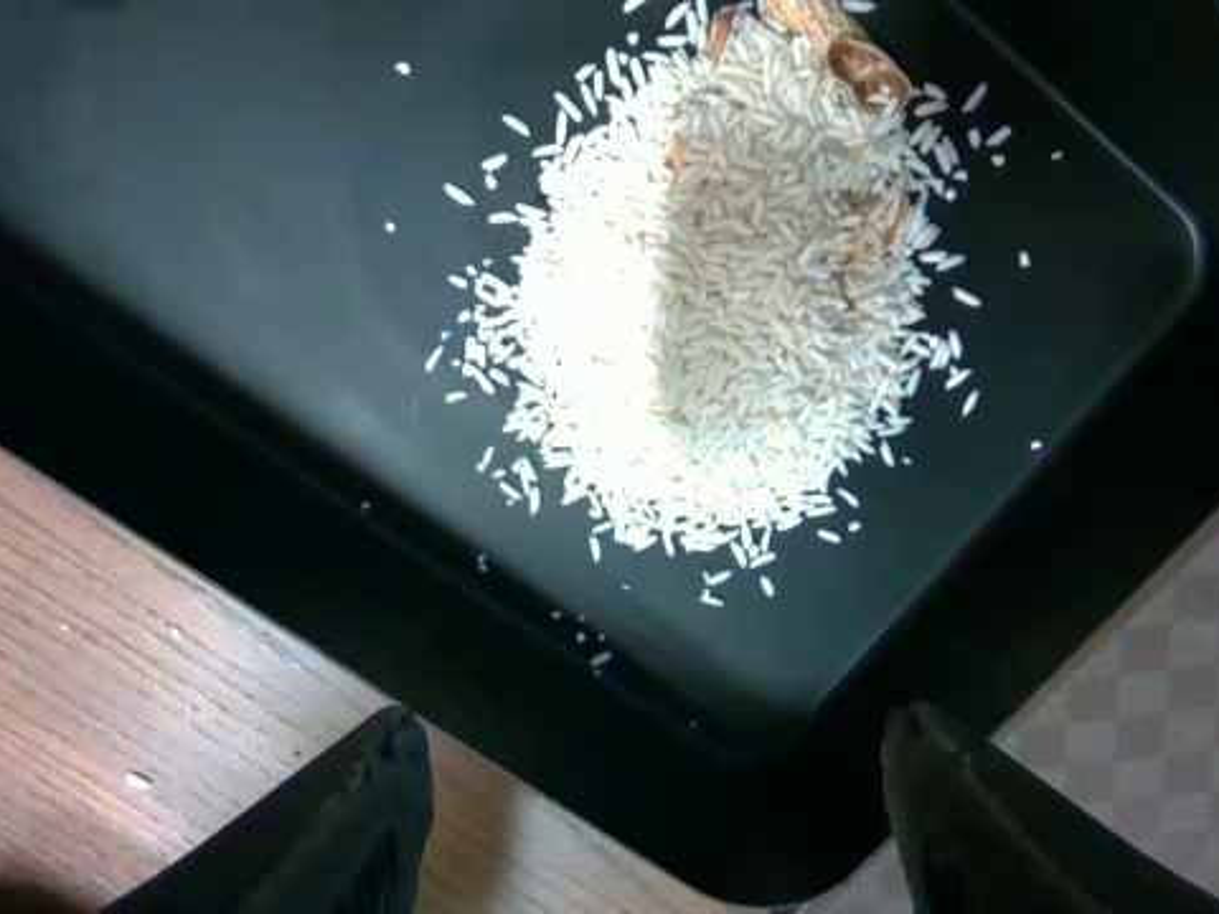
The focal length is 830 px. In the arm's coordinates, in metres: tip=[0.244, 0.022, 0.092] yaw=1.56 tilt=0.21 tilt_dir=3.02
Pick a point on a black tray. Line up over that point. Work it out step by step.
Black tray: pixel (168, 153)
Spot straight below the gripper: (638, 498)
Error right in the picture: about -0.101 m
Error up in the picture: about 0.076 m
Picture right, in the arm's axes = (cos(yaw), sin(yaw)) = (cos(1.56), sin(1.56)) = (0.011, 1.000)
Picture up, in the arm's axes = (-sin(yaw), cos(yaw)) = (-1.000, 0.011)
Move = error right * picture right + error up * picture up = -0.101 * (0.011, 1.000) + 0.076 * (-1.000, 0.011) = (-0.077, -0.100) m
Target = tip + move = (0.244, 0.022) + (-0.077, -0.100) = (0.167, -0.078) m
Length of the move = sqrt((-0.077)^2 + (-0.100)^2) = 0.126 m
Lined up to begin with (within 0.02 m)? 0.126 >= 0.02, so no
